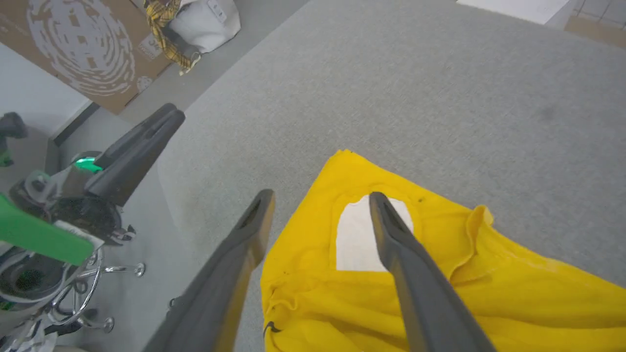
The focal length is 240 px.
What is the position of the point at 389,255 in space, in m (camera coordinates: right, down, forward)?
(0.025, 0.027, 0.080)

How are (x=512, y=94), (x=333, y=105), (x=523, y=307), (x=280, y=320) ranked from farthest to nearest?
(x=333, y=105) → (x=512, y=94) → (x=280, y=320) → (x=523, y=307)

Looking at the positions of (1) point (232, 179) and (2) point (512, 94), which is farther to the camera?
(1) point (232, 179)

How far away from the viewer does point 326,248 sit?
7.77 inches

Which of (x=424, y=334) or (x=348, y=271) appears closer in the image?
(x=424, y=334)

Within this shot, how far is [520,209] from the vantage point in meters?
0.160

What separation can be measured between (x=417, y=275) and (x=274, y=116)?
0.840ft

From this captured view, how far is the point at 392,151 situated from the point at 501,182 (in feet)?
0.266

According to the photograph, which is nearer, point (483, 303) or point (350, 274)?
point (483, 303)

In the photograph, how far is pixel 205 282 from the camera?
6.2 cm

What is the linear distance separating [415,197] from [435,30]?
0.196 metres

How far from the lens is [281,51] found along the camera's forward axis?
34.9 cm

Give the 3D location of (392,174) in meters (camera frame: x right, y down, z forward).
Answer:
(0.068, 0.000, 0.204)

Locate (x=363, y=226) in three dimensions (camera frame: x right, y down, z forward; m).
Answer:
(0.041, 0.042, 0.194)

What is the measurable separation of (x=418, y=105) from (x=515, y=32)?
0.399 ft

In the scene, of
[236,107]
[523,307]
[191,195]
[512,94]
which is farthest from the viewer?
[236,107]

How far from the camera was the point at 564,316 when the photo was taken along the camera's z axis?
0.127 m

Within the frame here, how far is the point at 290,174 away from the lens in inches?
9.65

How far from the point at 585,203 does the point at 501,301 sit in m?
0.086

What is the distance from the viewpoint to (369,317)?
0.519 feet

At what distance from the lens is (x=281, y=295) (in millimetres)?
185

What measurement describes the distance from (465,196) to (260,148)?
0.205 m

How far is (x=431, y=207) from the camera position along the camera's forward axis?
0.182m
